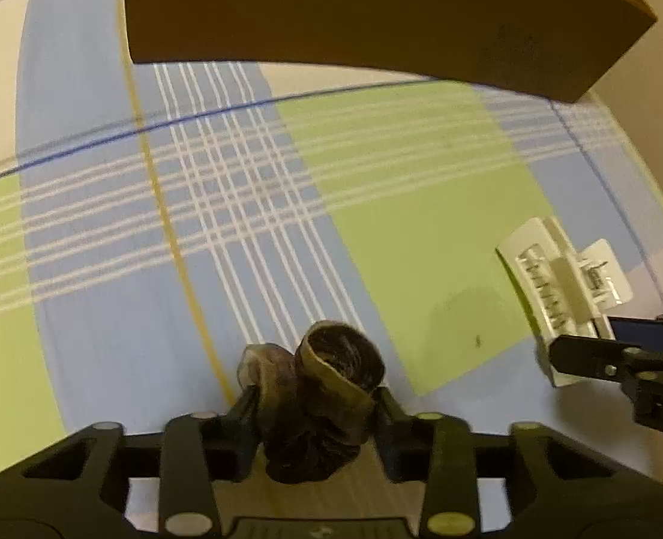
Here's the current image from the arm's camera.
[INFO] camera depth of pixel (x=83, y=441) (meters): 0.079
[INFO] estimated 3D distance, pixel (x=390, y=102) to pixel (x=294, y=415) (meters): 0.202
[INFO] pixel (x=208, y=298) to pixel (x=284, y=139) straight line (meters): 0.095
